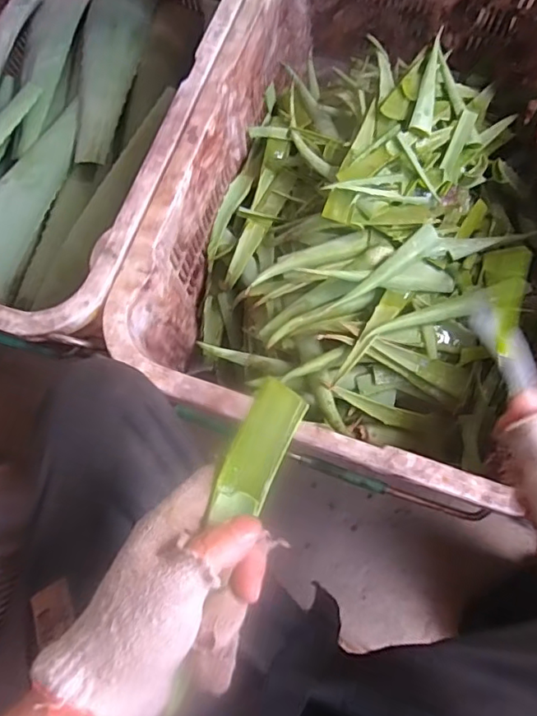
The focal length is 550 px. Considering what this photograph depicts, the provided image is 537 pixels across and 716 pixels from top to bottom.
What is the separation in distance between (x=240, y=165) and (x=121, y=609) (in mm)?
635

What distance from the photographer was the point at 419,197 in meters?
0.649

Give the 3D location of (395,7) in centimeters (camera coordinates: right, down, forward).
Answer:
(19.5, -53.8, 79.7)

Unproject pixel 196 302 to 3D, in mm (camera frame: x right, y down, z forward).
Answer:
(-97, -77, 750)

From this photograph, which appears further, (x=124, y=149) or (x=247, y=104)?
(x=124, y=149)

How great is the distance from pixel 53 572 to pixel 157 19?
826 millimetres

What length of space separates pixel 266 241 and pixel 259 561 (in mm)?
474

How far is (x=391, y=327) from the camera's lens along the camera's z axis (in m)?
0.605

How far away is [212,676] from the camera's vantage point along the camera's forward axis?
0.284 meters

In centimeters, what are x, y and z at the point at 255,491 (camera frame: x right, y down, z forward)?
(-0.7, 7.3, 31.2)

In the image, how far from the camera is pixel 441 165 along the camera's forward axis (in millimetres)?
664

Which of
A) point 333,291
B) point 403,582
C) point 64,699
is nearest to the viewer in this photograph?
point 64,699

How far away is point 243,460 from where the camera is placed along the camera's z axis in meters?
0.315

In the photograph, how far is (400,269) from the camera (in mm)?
621

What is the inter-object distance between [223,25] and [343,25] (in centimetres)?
32.6

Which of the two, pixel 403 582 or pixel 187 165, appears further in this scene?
pixel 403 582

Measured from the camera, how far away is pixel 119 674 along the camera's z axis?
0.260 m

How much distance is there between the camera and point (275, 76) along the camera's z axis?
0.767 m

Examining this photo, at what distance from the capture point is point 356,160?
64.2 cm

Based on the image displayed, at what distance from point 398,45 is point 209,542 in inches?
33.82

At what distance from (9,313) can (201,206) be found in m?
0.246

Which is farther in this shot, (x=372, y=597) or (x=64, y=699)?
(x=372, y=597)

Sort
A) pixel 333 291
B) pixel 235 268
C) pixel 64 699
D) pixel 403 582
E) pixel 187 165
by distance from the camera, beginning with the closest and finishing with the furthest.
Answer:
pixel 64 699 → pixel 187 165 → pixel 333 291 → pixel 235 268 → pixel 403 582
